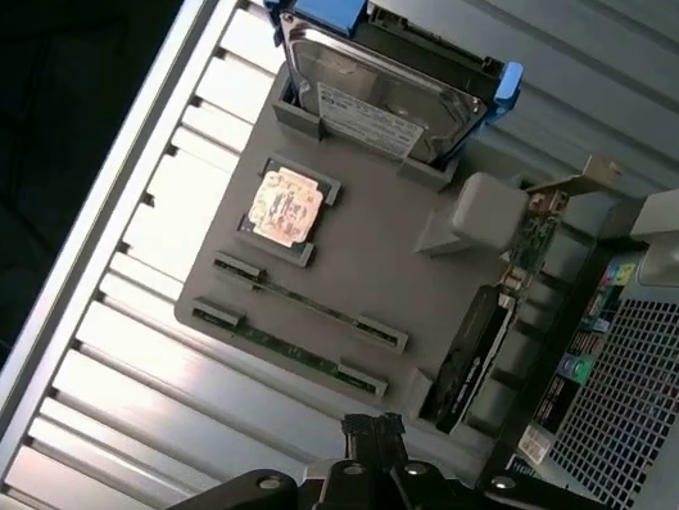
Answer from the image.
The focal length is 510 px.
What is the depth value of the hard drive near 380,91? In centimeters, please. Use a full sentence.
The hard drive near 380,91 has a depth from the camera of 24.9 cm.
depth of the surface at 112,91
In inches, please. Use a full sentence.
From the lens, the surface at 112,91 is about 46.4 in away.
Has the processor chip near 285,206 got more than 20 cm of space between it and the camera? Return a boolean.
true
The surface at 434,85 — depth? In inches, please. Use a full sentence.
The camera sees the surface at 434,85 at a depth of 8.8 in.
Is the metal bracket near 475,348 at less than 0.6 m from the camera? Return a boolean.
true
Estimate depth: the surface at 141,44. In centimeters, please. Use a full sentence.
The depth of the surface at 141,44 is 119.0 cm.
